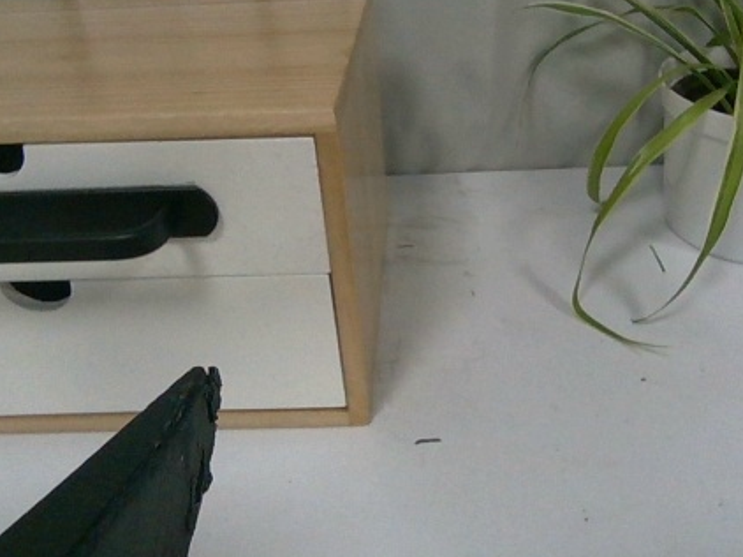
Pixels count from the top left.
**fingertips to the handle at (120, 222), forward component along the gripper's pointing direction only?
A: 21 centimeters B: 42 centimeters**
A

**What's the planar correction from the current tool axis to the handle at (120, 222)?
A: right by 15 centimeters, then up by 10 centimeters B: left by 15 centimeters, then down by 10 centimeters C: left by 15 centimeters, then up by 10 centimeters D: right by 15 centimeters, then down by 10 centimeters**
B

